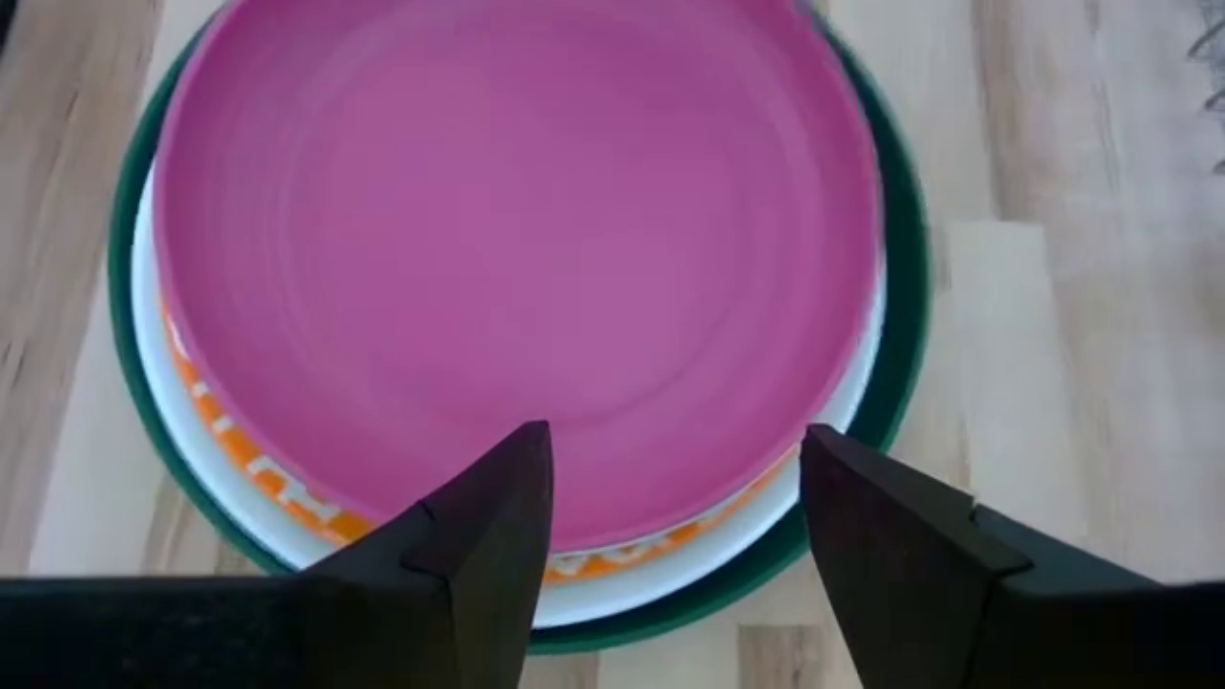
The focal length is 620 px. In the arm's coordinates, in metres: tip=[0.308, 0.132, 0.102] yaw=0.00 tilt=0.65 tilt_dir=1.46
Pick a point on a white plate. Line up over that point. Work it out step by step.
White plate: at (580, 601)
Spot straight below the gripper: (644, 480)
Gap right in the picture ≈ -0.016 m
Gap up in the picture ≈ -0.032 m
Picture right, in the arm's axes = (cos(yaw), sin(yaw)) = (cos(0.00), sin(0.00)) = (1.000, 0.000)
Picture up, in the arm's axes = (-sin(yaw), cos(yaw)) = (0.000, 1.000)
Move = gap right × picture right + gap up × picture up = -0.016 × (1.000, 0.000) + (-0.032) × (0.000, 1.000) = (-0.016, -0.032) m
Goal = tip + move = (0.308, 0.132) + (-0.016, -0.032) = (0.292, 0.100) m
Distance to move = √((-0.016)² + (-0.032)²) = 0.036 m
Lined up already (within 0.02 m)? 0.036 ≥ 0.02, so no
